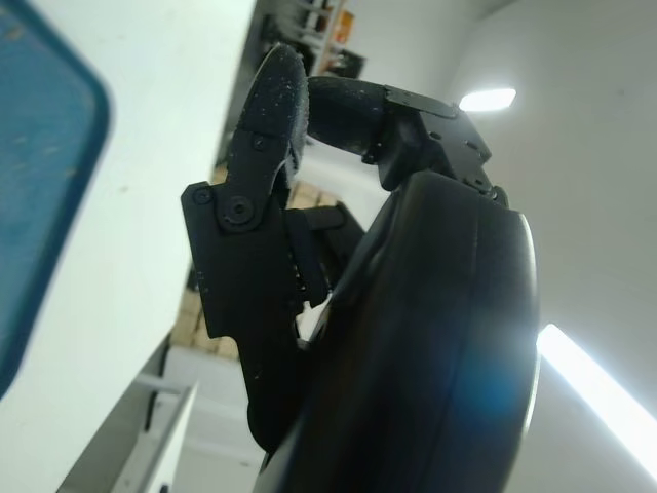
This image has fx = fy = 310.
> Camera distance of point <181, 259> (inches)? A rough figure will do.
Looks like 22 inches.
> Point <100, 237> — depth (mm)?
288 millimetres from the camera.
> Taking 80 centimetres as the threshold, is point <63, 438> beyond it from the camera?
no
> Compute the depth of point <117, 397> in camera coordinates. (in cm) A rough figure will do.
48 centimetres or so.
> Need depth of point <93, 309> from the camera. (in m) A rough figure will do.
Close to 0.32 metres.
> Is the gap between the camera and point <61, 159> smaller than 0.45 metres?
yes
